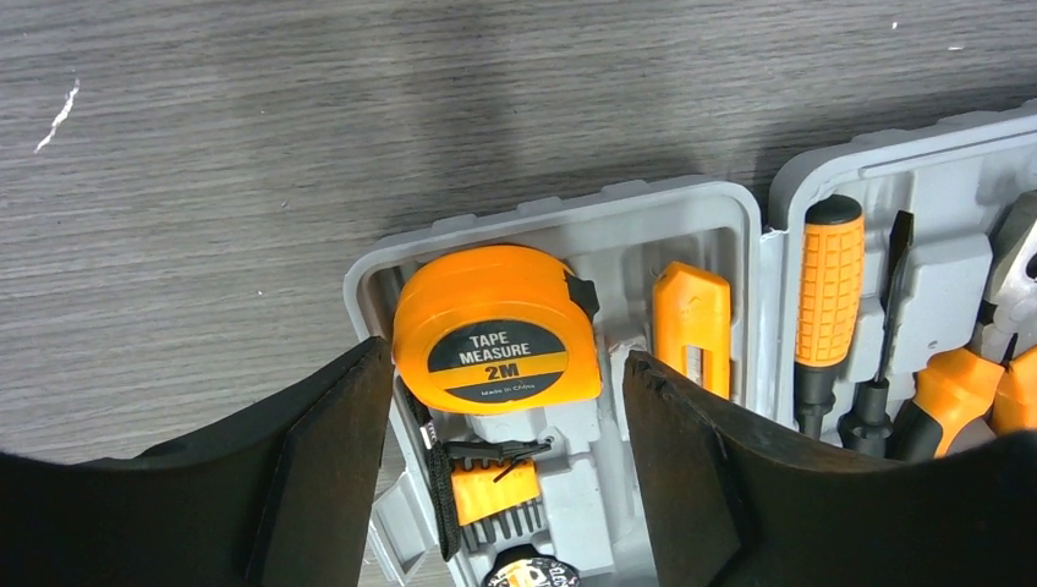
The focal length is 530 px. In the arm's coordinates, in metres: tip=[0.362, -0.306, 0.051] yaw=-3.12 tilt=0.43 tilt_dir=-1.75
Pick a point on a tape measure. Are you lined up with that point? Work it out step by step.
Tape measure: at (494, 355)
Where the gripper would land: (506, 356)
Gap right in the picture ≈ -0.003 m
Gap up in the picture ≈ 0.001 m
Picture right, in the arm's axes = (cos(yaw), sin(yaw)) = (cos(-3.12), sin(-3.12)) = (-1.000, -0.022)
Picture up, in the arm's axes = (-sin(yaw), cos(yaw)) = (0.022, -1.000)
Move = gap right × picture right + gap up × picture up = -0.003 × (-1.000, -0.022) + 0.001 × (0.022, -1.000) = (0.003, -0.001) m
Goal = tip + move = (0.362, -0.306) + (0.003, -0.001) = (0.365, -0.307) m
Distance to move = √(0.003² + (-0.001)²) = 0.003 m
Lined up (within 0.02 m)? 0.003 < 0.02, so yes
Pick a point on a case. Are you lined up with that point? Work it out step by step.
Case: at (952, 170)
Where the gripper would land: (506, 356)
Gap right in the picture ≈ 0.138 m
Gap up in the picture ≈ 0.047 m
Picture right, in the arm's axes = (cos(yaw), sin(yaw)) = (cos(-3.12), sin(-3.12)) = (-1.000, -0.022)
Picture up, in the arm's axes = (-sin(yaw), cos(yaw)) = (0.022, -1.000)
Move = gap right × picture right + gap up × picture up = 0.138 × (-1.000, -0.022) + 0.047 × (0.022, -1.000) = (-0.137, -0.050) m
Goal = tip + move = (0.362, -0.306) + (-0.137, -0.050) = (0.225, -0.356) m
Distance to move = √((-0.137)² + (-0.050)²) = 0.146 m
Lined up (within 0.02 m)? 0.146 ≥ 0.02, so no
